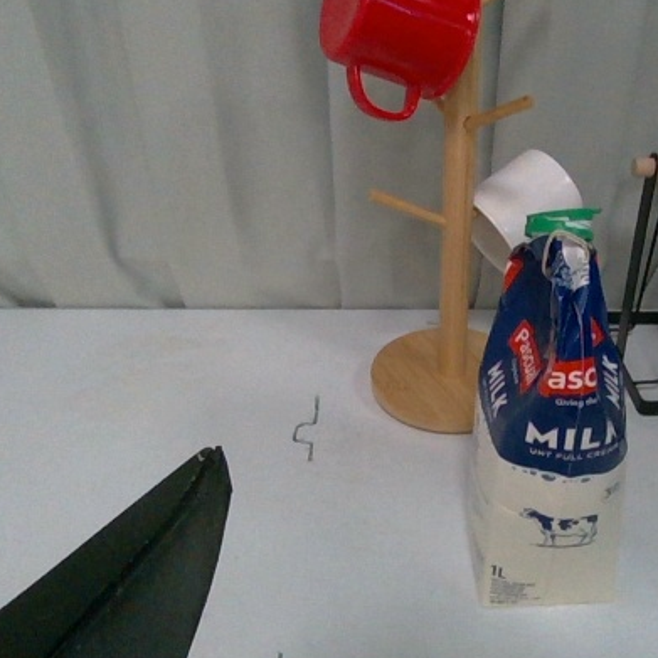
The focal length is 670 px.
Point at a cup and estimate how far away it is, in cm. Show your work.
Location: (399, 21)
Edge pixels: (323, 11), (466, 59)
Apparent span = sqrt((466 - 323)^2 + (59 - 11)^2) = 151 px
Actual span ≈ 8.7 cm
Distance = focal length * actual span / apparent span = 670 * 8.7 / 151 = 38.6 cm
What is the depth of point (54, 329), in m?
0.602
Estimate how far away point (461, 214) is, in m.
0.453
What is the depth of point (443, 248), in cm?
47.0
